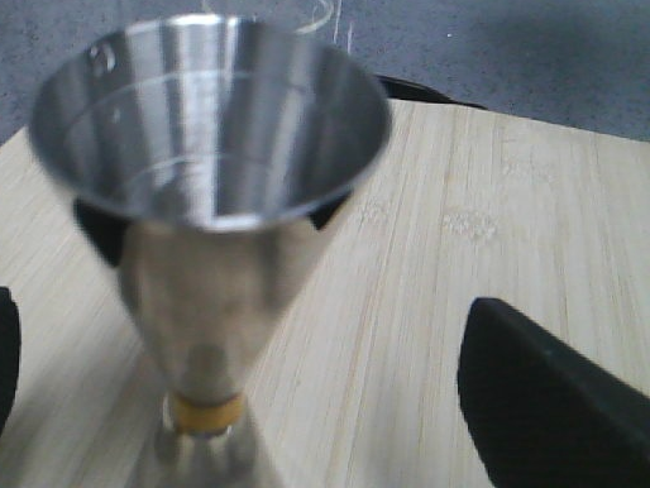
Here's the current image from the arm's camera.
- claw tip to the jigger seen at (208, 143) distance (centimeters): 3.8
